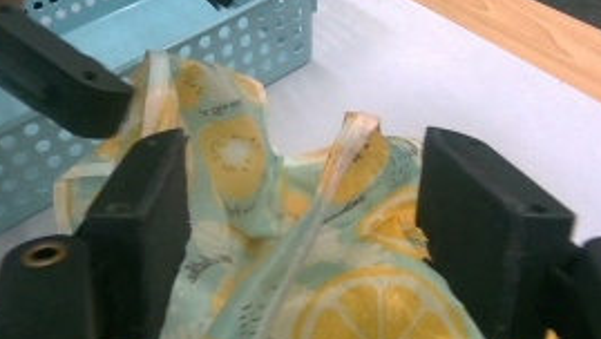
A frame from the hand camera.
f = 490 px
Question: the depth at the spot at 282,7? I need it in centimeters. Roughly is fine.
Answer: ~33 centimeters

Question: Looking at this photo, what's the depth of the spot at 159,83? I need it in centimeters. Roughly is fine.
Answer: ~18 centimeters

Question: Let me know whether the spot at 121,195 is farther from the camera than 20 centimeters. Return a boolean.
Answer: False

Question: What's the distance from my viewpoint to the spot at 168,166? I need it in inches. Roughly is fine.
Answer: ~3 inches

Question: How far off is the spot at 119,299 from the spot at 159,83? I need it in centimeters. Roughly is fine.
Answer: ~13 centimeters

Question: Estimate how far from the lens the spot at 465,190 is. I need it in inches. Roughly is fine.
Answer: ~3 inches

